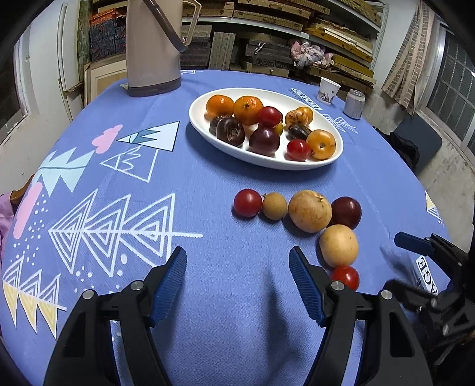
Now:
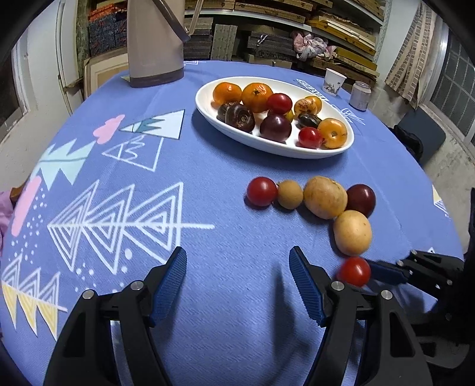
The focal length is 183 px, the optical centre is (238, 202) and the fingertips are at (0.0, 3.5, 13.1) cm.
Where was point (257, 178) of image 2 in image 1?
[243, 190]
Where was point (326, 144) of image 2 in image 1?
[315, 155]
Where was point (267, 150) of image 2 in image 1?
[255, 163]
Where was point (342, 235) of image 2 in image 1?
[327, 249]
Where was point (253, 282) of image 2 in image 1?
[237, 287]
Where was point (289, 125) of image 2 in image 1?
[278, 138]
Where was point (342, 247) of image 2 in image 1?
[329, 260]
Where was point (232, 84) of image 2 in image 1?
[224, 97]
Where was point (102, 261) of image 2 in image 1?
[100, 265]
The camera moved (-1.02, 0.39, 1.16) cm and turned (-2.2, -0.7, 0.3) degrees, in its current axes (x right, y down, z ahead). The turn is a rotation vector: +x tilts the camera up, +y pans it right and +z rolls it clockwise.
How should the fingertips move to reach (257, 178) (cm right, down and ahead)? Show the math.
In image 1: (243, 190)
Lens distortion: small
With the camera's turn undone = (243, 190) rotated by (2.2, 0.7, -0.3) degrees = (245, 183)
Shift in x = 245 - 257 = -12 px
Pixels from centre = 245 - 238 = 7 px
Depth = (focal length × move right - pixels from centre × move ahead) / shift = (183 × (-1.02) - 7 × 1.16) / (-12) = (-186.66 - 8.12) / (-12) = -194.78 / (-12) = 16.2 cm
Right of the camera = (x - centre x) × depth / focal length = (257 - 238) × 16.2 / 183 = 1.7 cm
Down from the camera = (y - centre y) × depth / focal length = (178 - 202) × 16.2 / 183 = -2.1 cm
From the fingertips = (right, down, depth) - fingertips = (1.7, -2.1, 16.2) - (0.0, 3.5, 13.1) = (1.7, -5.6, 3.1) cm
Is that point where the fingertips would close? no
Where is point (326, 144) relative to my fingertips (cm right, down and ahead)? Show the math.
In image 1: (315, 155)
Lens distortion: too large to triangulate
Depth by eye ≈ 22.5 cm
Right of the camera ≈ 12.3 cm
Down from the camera ≈ -8.0 cm
From the fingertips = (right, down, depth) - fingertips = (12.3, -8.0, 22.5) - (0.0, 3.5, 13.1) = (12.3, -11.5, 9.4) cm
Is that point where the fingertips would close? no
